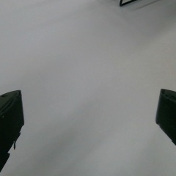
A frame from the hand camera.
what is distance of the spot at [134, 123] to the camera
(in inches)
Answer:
6.9 in
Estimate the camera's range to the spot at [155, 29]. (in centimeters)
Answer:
29.2 cm
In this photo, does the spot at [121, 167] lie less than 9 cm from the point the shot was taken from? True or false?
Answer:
false
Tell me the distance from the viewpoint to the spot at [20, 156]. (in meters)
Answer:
0.135 m
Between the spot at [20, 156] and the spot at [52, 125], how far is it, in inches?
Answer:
1.6 in
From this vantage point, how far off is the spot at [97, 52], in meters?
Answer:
0.233 m
